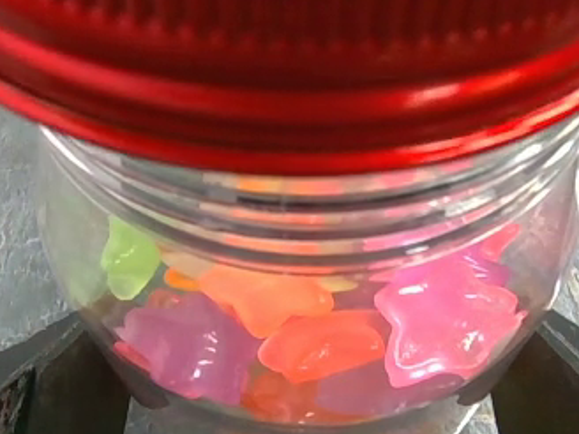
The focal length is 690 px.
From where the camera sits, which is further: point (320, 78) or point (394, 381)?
point (394, 381)

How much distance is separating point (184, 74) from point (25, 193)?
0.17 meters

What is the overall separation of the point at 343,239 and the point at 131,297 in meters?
0.03

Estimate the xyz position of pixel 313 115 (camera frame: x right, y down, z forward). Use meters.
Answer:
(0.002, -0.007, 0.050)

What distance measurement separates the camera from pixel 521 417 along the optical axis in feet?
0.39

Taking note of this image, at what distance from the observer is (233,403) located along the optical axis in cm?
8.8

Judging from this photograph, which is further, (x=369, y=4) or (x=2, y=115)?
(x=2, y=115)

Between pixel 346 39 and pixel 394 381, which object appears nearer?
pixel 346 39

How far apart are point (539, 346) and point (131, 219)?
0.07m

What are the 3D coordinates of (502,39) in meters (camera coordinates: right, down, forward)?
(0.015, -0.013, 0.049)

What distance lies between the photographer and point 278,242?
0.07 m

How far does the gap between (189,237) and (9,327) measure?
0.405ft

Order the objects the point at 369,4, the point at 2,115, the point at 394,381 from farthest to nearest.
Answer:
the point at 2,115 > the point at 394,381 > the point at 369,4

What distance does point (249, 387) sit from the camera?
8.6 centimetres

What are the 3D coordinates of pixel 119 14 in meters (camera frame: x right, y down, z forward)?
(-0.012, -0.014, 0.050)

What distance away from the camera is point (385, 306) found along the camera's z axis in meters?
0.08

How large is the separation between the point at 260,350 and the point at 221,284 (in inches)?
0.40

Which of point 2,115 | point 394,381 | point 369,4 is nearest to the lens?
point 369,4

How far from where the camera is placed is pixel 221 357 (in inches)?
3.32

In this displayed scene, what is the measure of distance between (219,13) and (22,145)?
0.590 feet

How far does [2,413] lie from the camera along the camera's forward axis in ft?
0.28

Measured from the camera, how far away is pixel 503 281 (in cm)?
9.0

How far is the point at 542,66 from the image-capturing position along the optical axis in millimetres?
52
